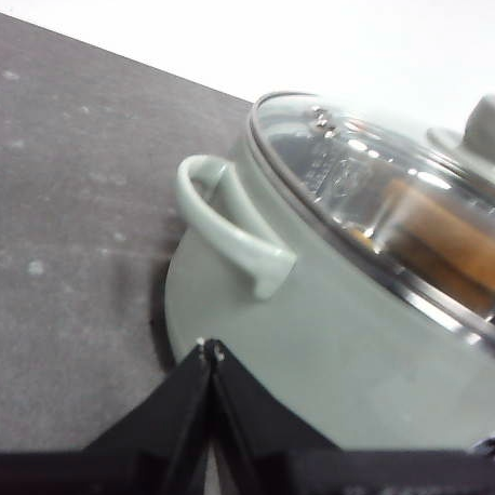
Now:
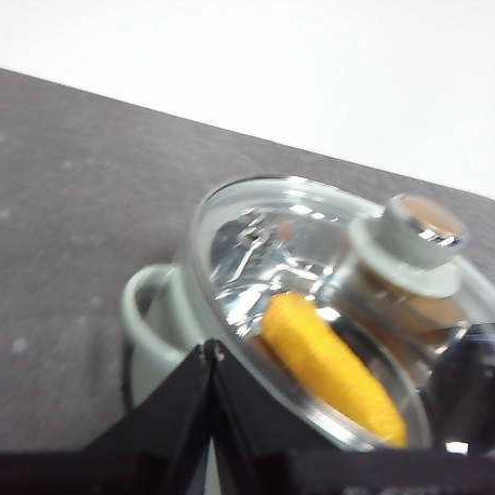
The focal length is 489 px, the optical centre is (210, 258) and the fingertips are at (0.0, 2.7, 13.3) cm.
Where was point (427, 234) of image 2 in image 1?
out of view
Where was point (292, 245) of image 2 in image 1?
[344, 183]
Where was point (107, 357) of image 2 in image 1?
[134, 290]
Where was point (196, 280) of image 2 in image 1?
[260, 167]
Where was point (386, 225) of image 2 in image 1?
[481, 121]
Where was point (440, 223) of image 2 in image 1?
out of view
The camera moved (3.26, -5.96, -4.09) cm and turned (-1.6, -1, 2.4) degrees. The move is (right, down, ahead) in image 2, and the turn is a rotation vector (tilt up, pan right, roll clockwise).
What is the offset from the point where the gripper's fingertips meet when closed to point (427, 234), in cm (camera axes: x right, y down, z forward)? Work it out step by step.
Match in image 1: out of view, so can't triangulate
Depth ≈ 25.9 cm
Right of the camera = (x - centre x) · depth / focal length = (427 - 210) · 25.9 / 489 = 11.5 cm
Down from the camera = (y - centre y) · depth / focal length = (234 - 258) · 25.9 / 489 = -1.3 cm
From the fingertips = (right, down, depth) - fingertips = (11.5, -1.3, 25.9) - (0.0, 2.7, 13.3) = (11.5, -4.0, 12.6) cm
Between the fingers? no
